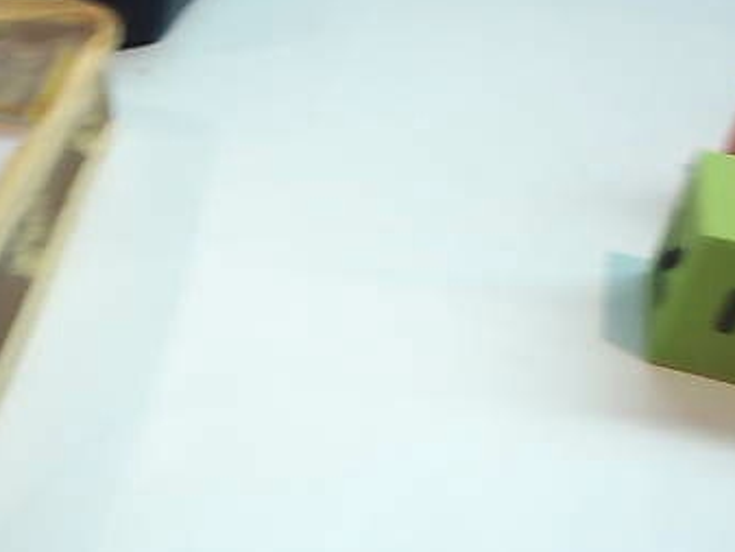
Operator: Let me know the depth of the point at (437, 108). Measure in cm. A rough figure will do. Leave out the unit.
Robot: 44
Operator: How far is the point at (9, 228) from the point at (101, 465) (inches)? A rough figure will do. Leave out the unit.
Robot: 3
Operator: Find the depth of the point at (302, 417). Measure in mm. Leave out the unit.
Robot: 282
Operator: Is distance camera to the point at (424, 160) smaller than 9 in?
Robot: no
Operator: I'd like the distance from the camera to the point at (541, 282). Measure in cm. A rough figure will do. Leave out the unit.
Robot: 35
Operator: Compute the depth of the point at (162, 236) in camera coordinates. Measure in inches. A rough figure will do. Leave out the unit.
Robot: 13
